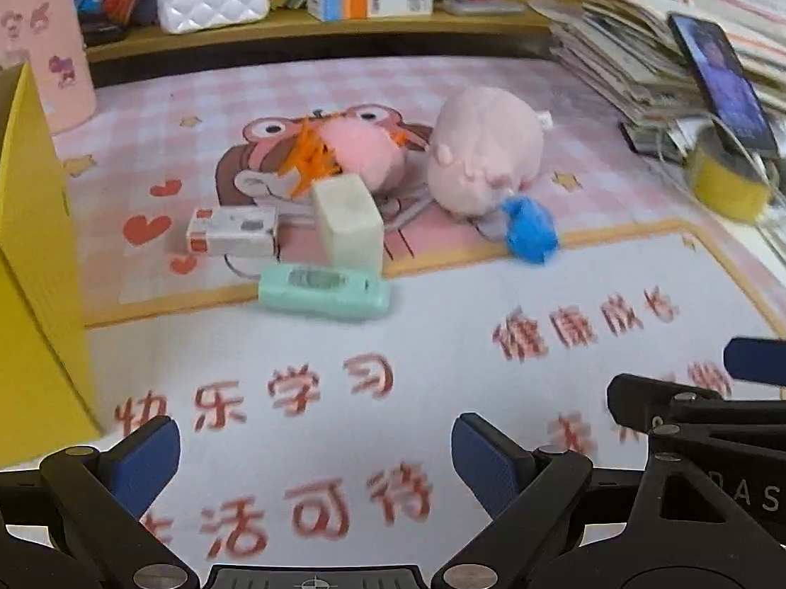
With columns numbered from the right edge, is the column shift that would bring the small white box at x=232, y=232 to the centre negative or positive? negative
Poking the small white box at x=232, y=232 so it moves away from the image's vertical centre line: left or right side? right
